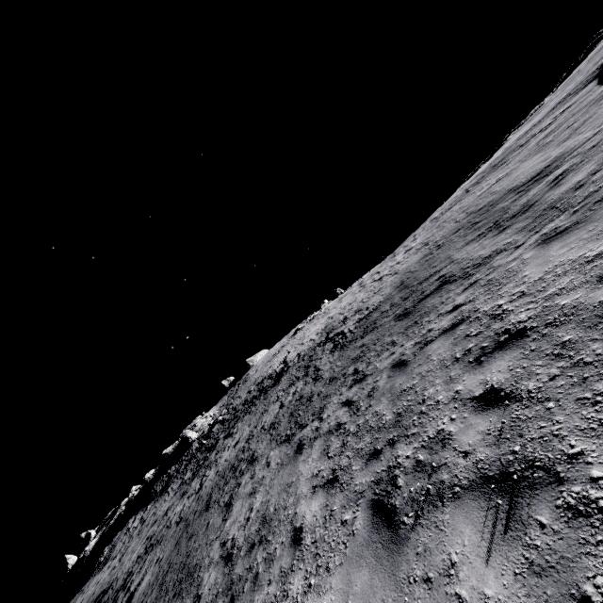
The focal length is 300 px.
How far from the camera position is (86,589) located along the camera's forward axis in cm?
2669

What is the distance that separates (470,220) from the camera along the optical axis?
563 inches

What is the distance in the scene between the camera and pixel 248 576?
5855 mm

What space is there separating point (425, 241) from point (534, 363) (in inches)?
702

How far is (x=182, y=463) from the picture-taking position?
3603cm

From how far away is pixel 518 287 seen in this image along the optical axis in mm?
5199

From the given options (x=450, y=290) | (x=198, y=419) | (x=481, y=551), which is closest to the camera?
(x=481, y=551)

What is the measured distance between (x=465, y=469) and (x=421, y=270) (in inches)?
485

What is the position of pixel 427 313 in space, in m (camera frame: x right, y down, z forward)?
(3.84, 0.36, 9.21)

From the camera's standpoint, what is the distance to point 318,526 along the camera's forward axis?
4.93m

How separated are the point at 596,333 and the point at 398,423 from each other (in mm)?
3113

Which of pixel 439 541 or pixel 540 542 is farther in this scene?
pixel 439 541

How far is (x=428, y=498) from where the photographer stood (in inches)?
128

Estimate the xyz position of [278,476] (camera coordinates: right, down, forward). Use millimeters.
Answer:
(-686, 5195, 8961)

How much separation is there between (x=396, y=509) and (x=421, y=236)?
888 inches

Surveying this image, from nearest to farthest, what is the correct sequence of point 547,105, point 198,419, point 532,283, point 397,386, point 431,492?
point 431,492 < point 532,283 < point 397,386 < point 547,105 < point 198,419

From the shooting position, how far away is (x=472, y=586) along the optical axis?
7.22 feet

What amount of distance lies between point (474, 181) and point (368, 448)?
26.0 meters

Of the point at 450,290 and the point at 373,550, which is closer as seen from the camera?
the point at 373,550

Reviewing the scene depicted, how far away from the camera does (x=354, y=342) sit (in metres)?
14.3

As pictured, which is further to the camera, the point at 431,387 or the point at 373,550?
the point at 431,387

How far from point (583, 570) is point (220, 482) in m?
15.2

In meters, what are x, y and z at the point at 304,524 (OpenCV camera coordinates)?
(0.06, 3.96, 5.36)
